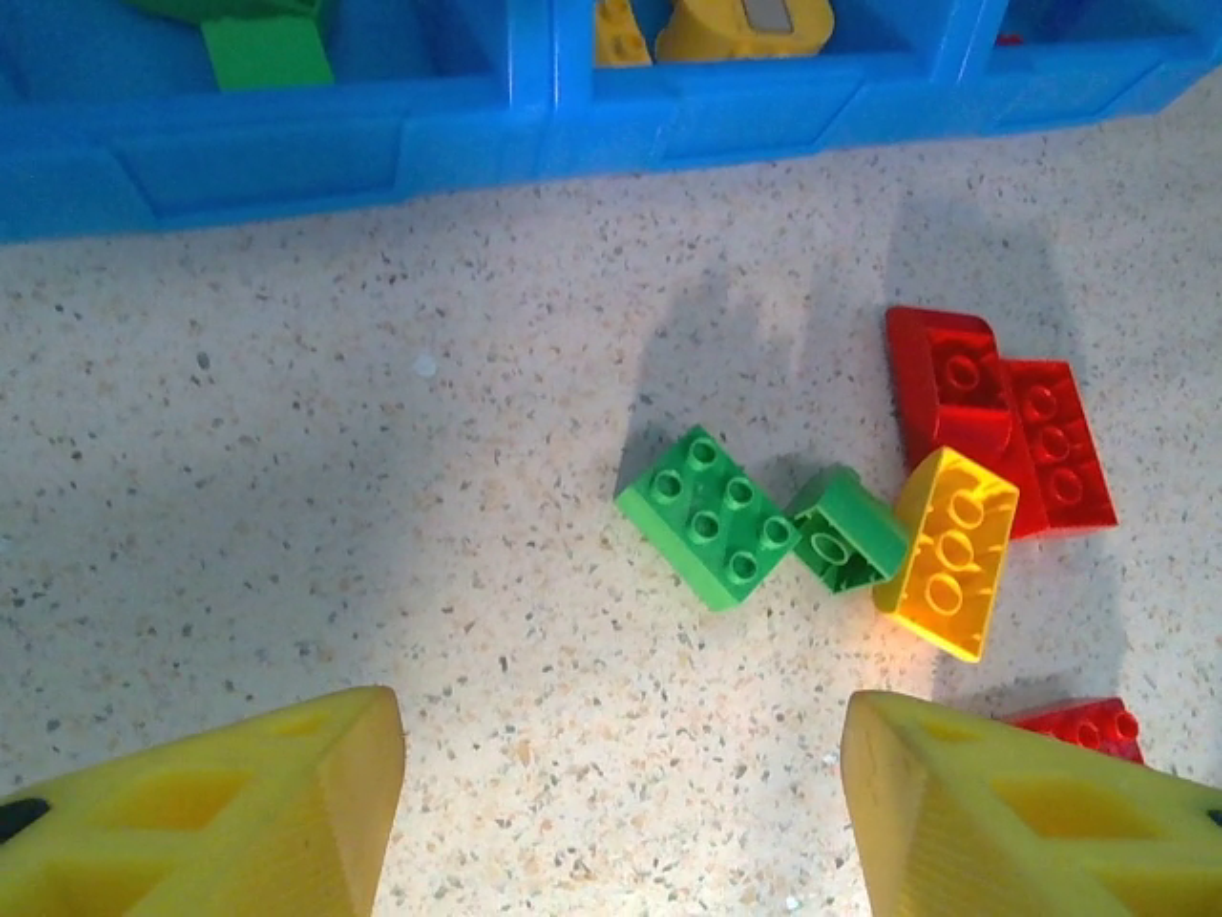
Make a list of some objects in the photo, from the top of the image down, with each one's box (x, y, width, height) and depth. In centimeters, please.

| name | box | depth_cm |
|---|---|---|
| blue plastic bin | [0, 0, 1222, 241] | 17.3 |
| yellow toy brick | [594, 0, 59, 67] | 25.5 |
| green toy brick | [202, 17, 132, 75] | 21.4 |
| red toy brick | [886, 306, 130, 162] | 26.0 |
| red toy brick | [1002, 359, 115, 180] | 26.2 |
| green toy brick | [617, 426, 181, 185] | 22.2 |
| yellow toy brick | [873, 447, 147, 216] | 25.0 |
| green toy brick | [787, 466, 122, 128] | 21.9 |
| red toy brick | [1008, 697, 136, 67] | 23.1 |

